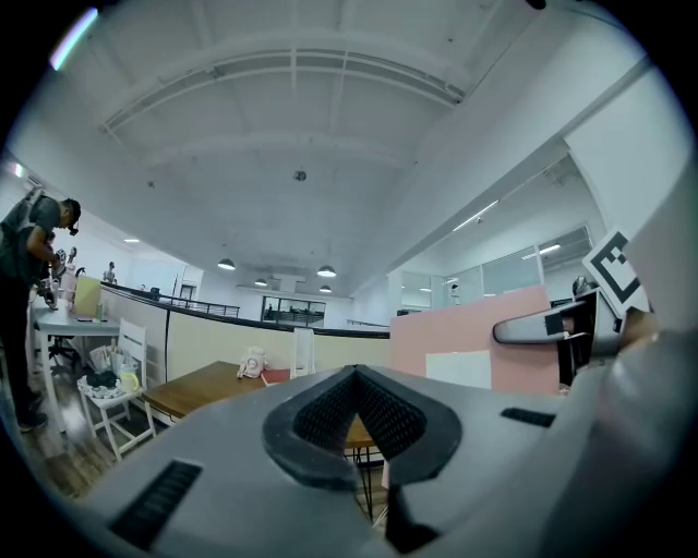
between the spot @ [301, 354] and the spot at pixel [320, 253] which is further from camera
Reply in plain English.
From the camera's viewpoint, the farther of the spot @ [301, 354] and the spot at pixel [320, 253] is the spot at pixel [320, 253].

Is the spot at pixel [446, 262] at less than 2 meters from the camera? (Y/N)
N.

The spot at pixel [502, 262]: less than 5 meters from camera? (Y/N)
Y.

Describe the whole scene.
A fisheye view shows a large white room with a high ceiling, hanging lamps and low partition walls. A person in dark clothes leans over a table on the left, near a white chair with things piled on it. A wooden table with a small whitish bag on it stands beyond the gripper, and a pink board and another gripper-like device with a black-and-white marker are on the right.

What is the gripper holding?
The gripper doesn't appear to be holding anything.

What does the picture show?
It shows a gripper's fisheye view of a bright, open indoor space with tables, a white chair, a pink board and a person working at the left.

